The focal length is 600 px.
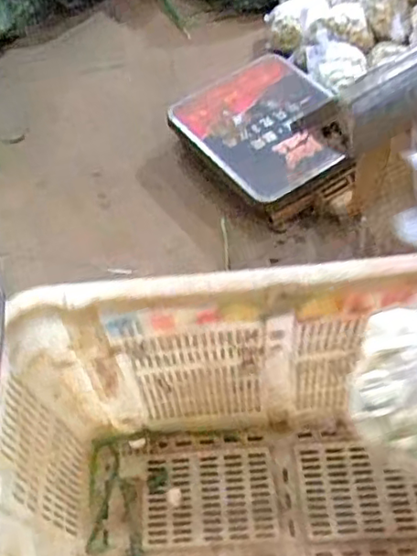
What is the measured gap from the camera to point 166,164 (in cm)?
126.5

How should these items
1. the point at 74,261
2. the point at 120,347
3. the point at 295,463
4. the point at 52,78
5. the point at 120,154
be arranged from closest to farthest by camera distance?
the point at 120,347
the point at 295,463
the point at 74,261
the point at 120,154
the point at 52,78

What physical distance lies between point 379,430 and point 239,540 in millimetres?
484

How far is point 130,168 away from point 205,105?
0.675 ft

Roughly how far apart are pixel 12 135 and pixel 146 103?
12.86 inches

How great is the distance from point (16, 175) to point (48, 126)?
15.2cm

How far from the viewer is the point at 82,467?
89.0 cm

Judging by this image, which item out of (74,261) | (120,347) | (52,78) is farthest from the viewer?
(52,78)

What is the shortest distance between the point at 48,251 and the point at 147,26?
71.1 centimetres

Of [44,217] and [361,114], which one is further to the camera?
[44,217]

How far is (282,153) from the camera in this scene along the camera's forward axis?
113.7 cm

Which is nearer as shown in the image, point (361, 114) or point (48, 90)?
point (361, 114)

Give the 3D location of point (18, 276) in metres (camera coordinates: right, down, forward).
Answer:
(-0.349, -0.003, 1.083)

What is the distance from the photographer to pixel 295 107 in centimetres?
119.8

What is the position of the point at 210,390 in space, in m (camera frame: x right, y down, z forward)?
(0.003, 0.162, 0.882)

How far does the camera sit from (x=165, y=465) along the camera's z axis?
0.913 m

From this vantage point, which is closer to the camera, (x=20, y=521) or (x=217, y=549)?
(x=20, y=521)

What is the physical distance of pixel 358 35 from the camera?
1.261 meters

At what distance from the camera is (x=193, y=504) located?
879 millimetres

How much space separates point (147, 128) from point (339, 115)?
0.615 meters

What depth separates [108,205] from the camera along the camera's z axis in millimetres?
1173

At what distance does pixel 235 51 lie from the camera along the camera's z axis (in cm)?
144.5

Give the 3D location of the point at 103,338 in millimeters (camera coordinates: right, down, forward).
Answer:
(-128, 74, 727)
